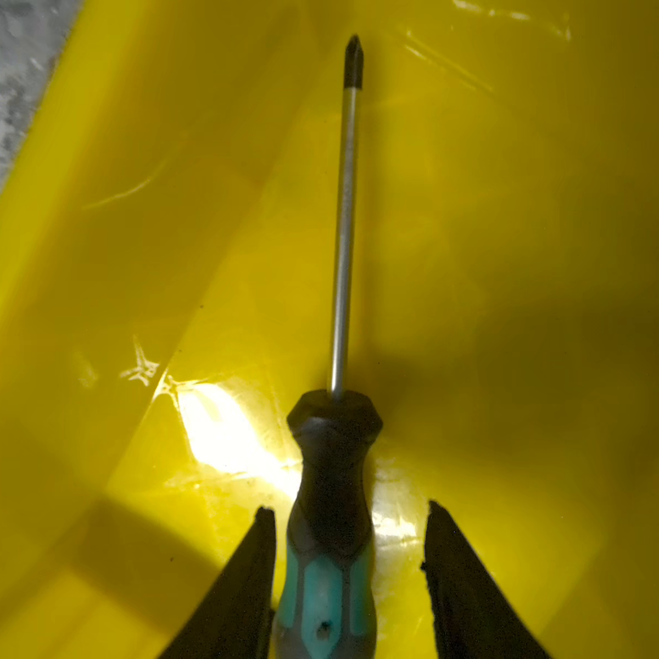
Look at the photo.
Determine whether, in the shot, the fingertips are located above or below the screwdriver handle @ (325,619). above
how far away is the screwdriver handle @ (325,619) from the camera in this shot 10.1cm
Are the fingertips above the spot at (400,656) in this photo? yes
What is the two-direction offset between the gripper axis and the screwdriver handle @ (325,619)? left 0.7cm, down 2.7cm
